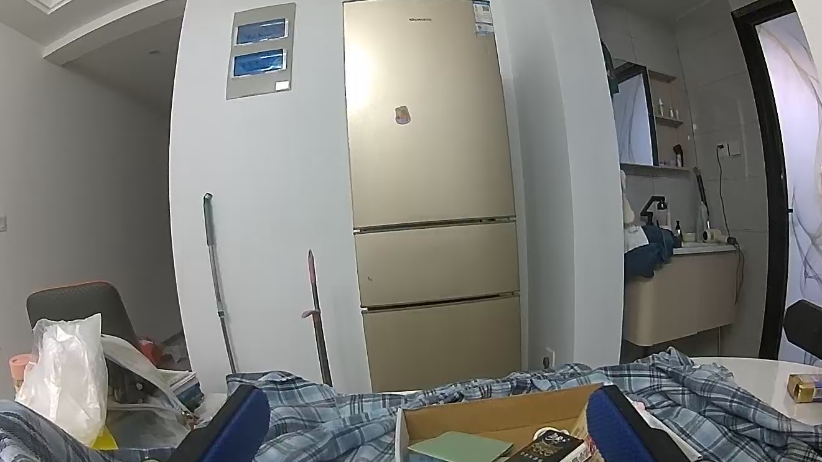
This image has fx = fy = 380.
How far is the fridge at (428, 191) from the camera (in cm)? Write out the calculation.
True size ≈ 51.2 cm
Opposite edges: (352, 197), (512, 186)
Apparent size = √((512 - 352)² + (197 - 186)²) = 160 px
Distance = focal length × true size / apparent size = 380 × 51.2 / 160 = 121.6 cm
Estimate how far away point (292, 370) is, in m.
1.67
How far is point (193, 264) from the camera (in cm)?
154.7
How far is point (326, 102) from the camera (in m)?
1.55
